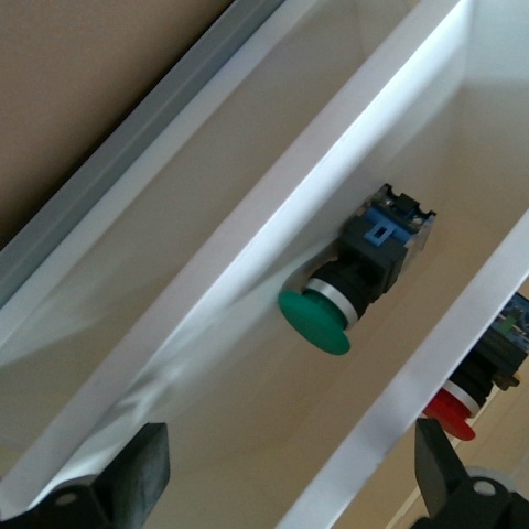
**I need the red button at (450, 410) at the green-capped button at (320, 316). Do I move it left or right in the picture?
1: right
2: left**
2: left

**Image-space vertical direction needed to move the green-capped button at (320, 316) onto the red button at (450, 410): up or down?
1: down
2: up**
1: down

